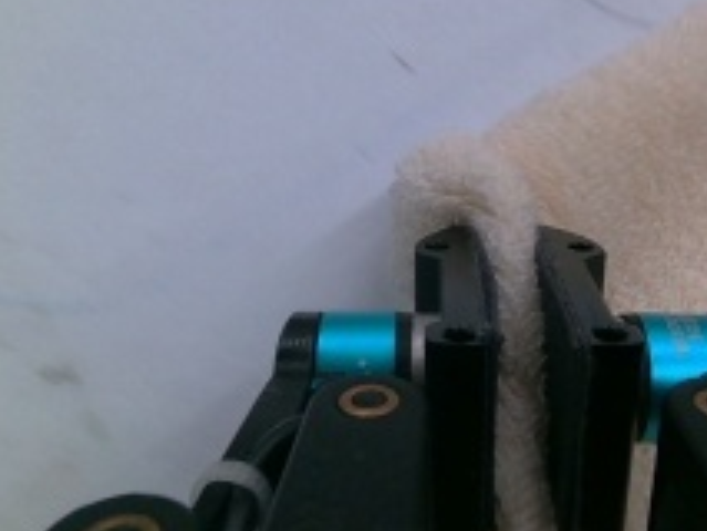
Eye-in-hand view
quick q: pixel <678, 512> farther from cam than pixel <160, 346>? True or false?
false

Depth of pixel <506, 423> from the viewer? A rough figure will do.
89 mm

Not the pixel distance, the real one: how far is pixel <287, 147> from pixel <260, 383>? A rough figure will do.
46 mm

